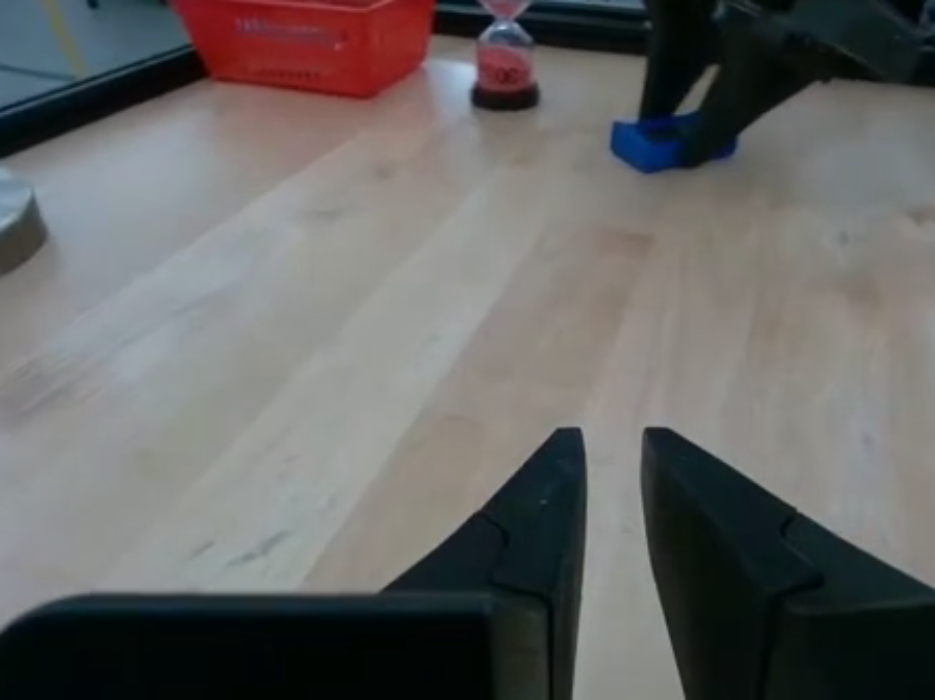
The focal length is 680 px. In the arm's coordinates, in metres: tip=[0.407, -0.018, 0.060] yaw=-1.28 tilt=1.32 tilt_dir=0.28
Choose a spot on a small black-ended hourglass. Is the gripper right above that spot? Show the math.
Small black-ended hourglass: at (504, 92)
Going straight down, the gripper lands at: (577, 667)
Offset right in the image ≈ -0.033 m
Offset up in the image ≈ 0.352 m
Image right, in the arm's axes = (cos(yaw), sin(yaw)) = (cos(-1.28), sin(-1.28)) = (0.287, -0.958)
Image up, in the arm's axes = (-sin(yaw), cos(yaw)) = (0.958, 0.287)
Move = offset right · image right + offset up · image up = -0.033 · (0.287, -0.958) + 0.352 · (0.958, 0.287) = (0.328, 0.133) m
Goal = tip + move = (0.407, -0.018) + (0.328, 0.133) = (0.735, 0.115) m
Distance to move = √(0.328² + 0.133²) = 0.354 m
Lined up (within 0.02 m)? 0.354 ≥ 0.02, so no
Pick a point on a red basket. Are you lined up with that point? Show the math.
Red basket: at (315, 30)
Going straight down, the gripper lands at: (577, 667)
Offset right in the image ≈ -0.153 m
Offset up in the image ≈ 0.374 m
Image right, in the arm's axes = (cos(yaw), sin(yaw)) = (cos(-1.28), sin(-1.28)) = (0.287, -0.958)
Image up, in the arm's axes = (-sin(yaw), cos(yaw)) = (0.958, 0.287)
Move = offset right · image right + offset up · image up = -0.153 · (0.287, -0.958) + 0.374 · (0.958, 0.287) = (0.314, 0.254) m
Goal = tip + move = (0.407, -0.018) + (0.314, 0.254) = (0.721, 0.236) m
Distance to move = √(0.314² + 0.254²) = 0.404 m
Lined up (within 0.02 m)? 0.404 ≥ 0.02, so no
